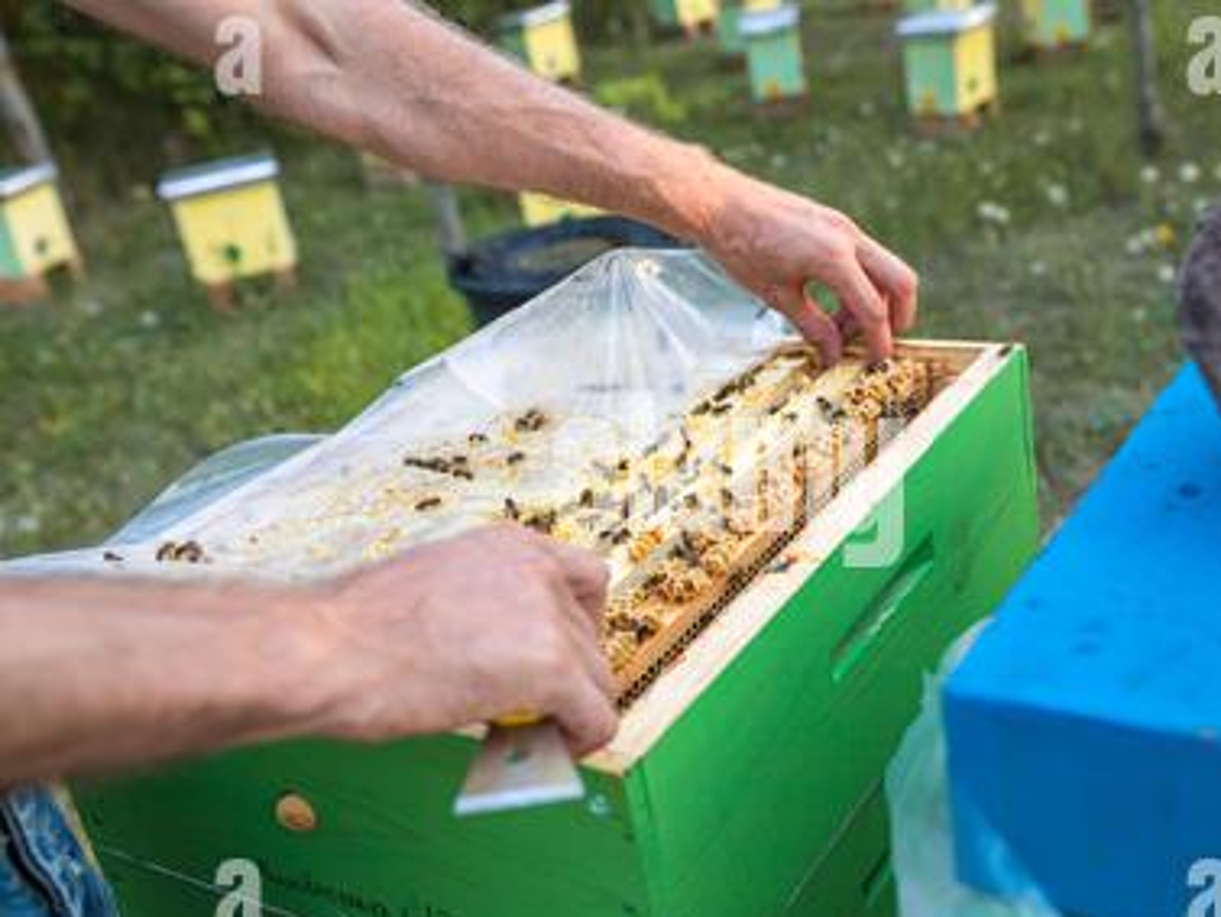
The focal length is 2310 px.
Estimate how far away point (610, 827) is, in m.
2.448
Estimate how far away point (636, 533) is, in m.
2.746
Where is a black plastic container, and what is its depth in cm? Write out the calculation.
Pixel: (542, 260)
Opposite edges: (451, 286), (678, 241)
Span in pixels = sqrt((678 - 451)^2 + (286 - 241)^2) = 231 px
Real span: about 42.0 cm
Distance = focal length * real span / span in pixels = 2310 * 42.0 / 231 = 420.0 cm
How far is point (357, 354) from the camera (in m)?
5.610
